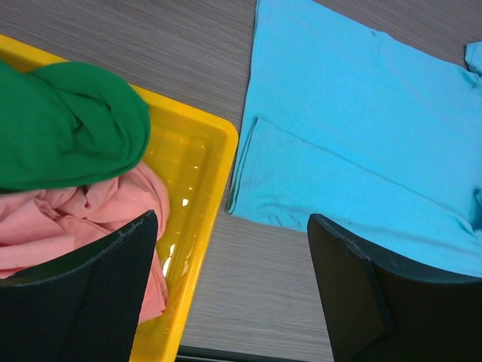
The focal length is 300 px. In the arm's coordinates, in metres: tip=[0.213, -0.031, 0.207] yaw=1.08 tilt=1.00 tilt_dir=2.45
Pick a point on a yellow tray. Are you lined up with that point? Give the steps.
Yellow tray: at (191, 148)
Where the gripper would land if lowered vertically: (188, 214)
Offset right in the image ≈ 0.003 m
Offset up in the image ≈ 0.074 m
Image right, in the arm's axes = (cos(yaw), sin(yaw)) = (cos(1.08), sin(1.08)) = (0.471, 0.882)
Image up, in the arm's axes = (-sin(yaw), cos(yaw)) = (-0.882, 0.471)
Move = offset right × image right + offset up × image up = 0.003 × (0.471, 0.882) + 0.074 × (-0.882, 0.471) = (-0.064, 0.037) m
New position = tip + move = (0.213, -0.031) + (-0.064, 0.037) = (0.149, 0.006) m
Distance to move = √((-0.064)² + 0.037²) = 0.074 m
Lined up (within 0.02 m)? 0.074 ≥ 0.02, so no
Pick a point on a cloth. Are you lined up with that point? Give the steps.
Cloth: at (362, 130)
Where the gripper would land if lowered vertically: (188, 214)
Offset right in the image ≈ 0.241 m
Offset up in the image ≈ 0.115 m
Image right, in the arm's axes = (cos(yaw), sin(yaw)) = (cos(1.08), sin(1.08)) = (0.471, 0.882)
Image up, in the arm's axes = (-sin(yaw), cos(yaw)) = (-0.882, 0.471)
Move = offset right × image right + offset up × image up = 0.241 × (0.471, 0.882) + 0.115 × (-0.882, 0.471) = (0.012, 0.267) m
New position = tip + move = (0.213, -0.031) + (0.012, 0.267) = (0.225, 0.236) m
Distance to move = √(0.012² + 0.267²) = 0.267 m
Lined up (within 0.02 m)? 0.267 ≥ 0.02, so no
